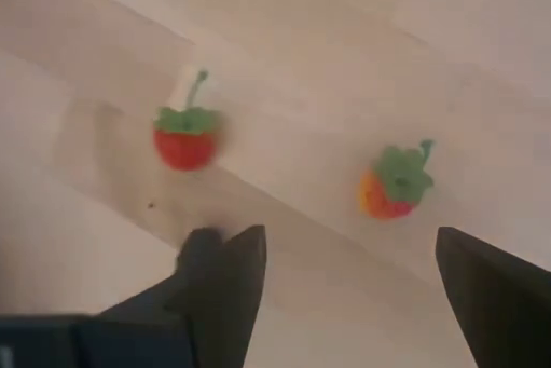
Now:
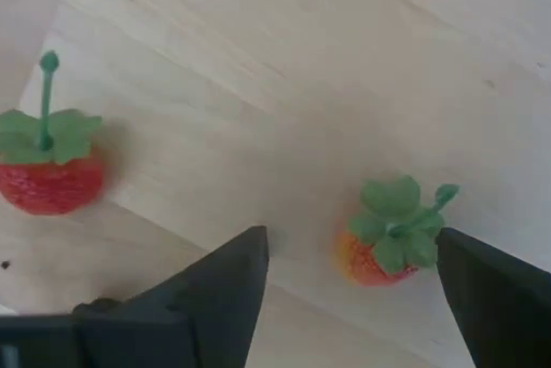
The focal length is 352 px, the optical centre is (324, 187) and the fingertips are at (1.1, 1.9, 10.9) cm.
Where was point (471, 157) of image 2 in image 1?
[446, 125]
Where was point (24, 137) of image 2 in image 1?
[174, 121]
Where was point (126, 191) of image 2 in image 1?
[228, 159]
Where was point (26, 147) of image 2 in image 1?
[176, 126]
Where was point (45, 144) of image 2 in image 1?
[186, 125]
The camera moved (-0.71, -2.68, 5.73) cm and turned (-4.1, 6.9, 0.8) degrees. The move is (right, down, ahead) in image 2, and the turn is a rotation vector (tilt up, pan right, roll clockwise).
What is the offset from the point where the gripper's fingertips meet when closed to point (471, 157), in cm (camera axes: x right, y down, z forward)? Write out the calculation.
In image 1: (446, 125)
Lens distortion: small
Without the rotation = (446, 125) rotated by (4.1, -6.9, -0.8) degrees = (401, 100)
Parallax in x = 401 - 471 = -70 px
Pixels from centre = 401 - 324 = 77 px
Depth = (focal length * move right - pixels from centre * move ahead) / parallax = (352 * (-0.71) - 77 * 5.73) / (-70) = (-249.92 - 441.21) / (-70) = -691.13 / (-70) = 9.9 cm
Right of the camera = (x - centre x) * depth / focal length = (471 - 324) * 9.9 / 352 = 4.1 cm
Down from the camera = (y - centre y) * depth / focal length = (157 - 187) * 9.9 / 352 = -0.8 cm
From the fingertips = (right, down, depth) - fingertips = (4.1, -0.8, 9.9) - (1.1, 1.9, 10.9) = (3.0, -2.7, -1.0) cm
Would the fingertips close on that exact spot? no
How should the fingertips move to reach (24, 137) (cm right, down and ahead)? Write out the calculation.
In image 1: (174, 121)
Lens distortion: small
Without the rotation = (174, 121) rotated by (4.1, -6.9, -0.8) degrees = (117, 92)
Parallax in x = 117 - 24 = 93 px
Pixels from centre = 117 - 324 = -207 px
Depth = (focal length * move right - pixels from centre * move ahead) / parallax = (352 * (-0.71) - (-207) * 5.73) / 93 = (-249.92 - (-1186.11)) / 93 = 936.19 / 93 = 10.1 cm
Right of the camera = (x - centre x) * depth / focal length = (24 - 324) * 10.1 / 352 = -8.6 cm
Down from the camera = (y - centre y) * depth / focal length = (137 - 187) * 10.1 / 352 = -1.4 cm
From the fingertips = (right, down, depth) - fingertips = (-8.6, -1.4, 10.1) - (1.1, 1.9, 10.9) = (-9.7, -3.3, -0.8) cm
Would the fingertips close on that exact spot? no
